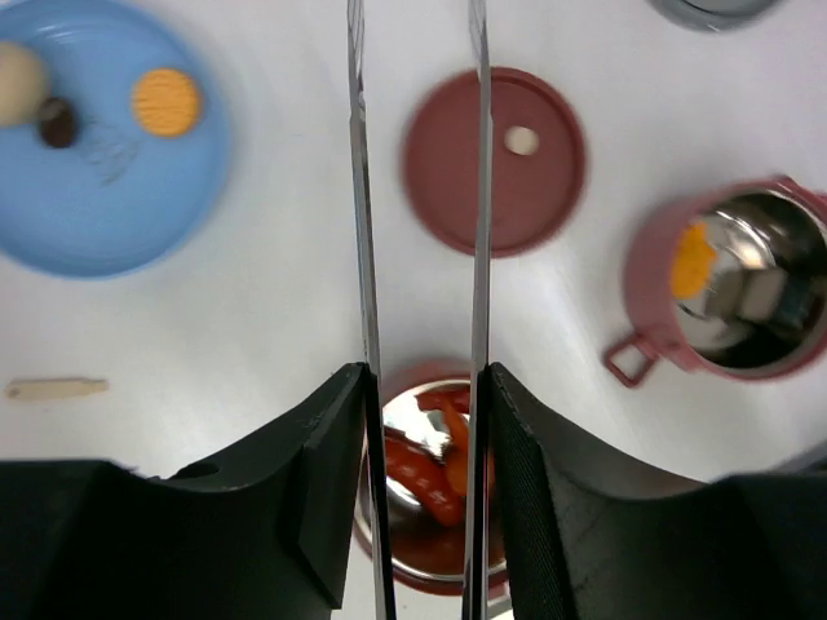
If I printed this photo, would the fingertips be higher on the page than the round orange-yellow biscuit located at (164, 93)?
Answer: Nope.
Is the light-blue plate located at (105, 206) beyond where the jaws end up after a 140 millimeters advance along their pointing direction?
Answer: Yep
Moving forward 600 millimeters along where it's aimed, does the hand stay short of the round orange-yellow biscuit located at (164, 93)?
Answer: Nope
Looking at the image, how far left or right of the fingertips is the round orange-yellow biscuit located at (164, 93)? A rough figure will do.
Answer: 189 millimeters left.
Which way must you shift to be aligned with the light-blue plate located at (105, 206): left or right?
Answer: My answer: left.
